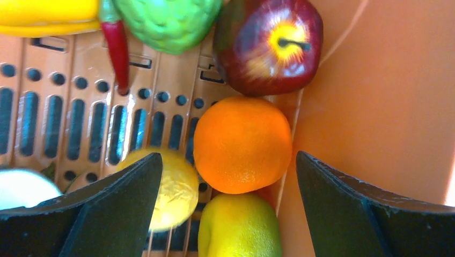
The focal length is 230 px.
Q1. Suppose a light puff of air blows the yellow pepper at [32, 18] slightly toward the camera's left. Do the yellow pepper at [32, 18] and the green fruit at [169, 23] end up further apart or closer together?
1: closer together
2: further apart
A1. 2

Q2. If the yellow pepper at [32, 18] and the green fruit at [169, 23] were swept rightward together in the camera's view, which of the yellow pepper at [32, 18] or the green fruit at [169, 23] would be at the back, liable to be bumped from behind?
1: the yellow pepper
2: the green fruit
A2. 1

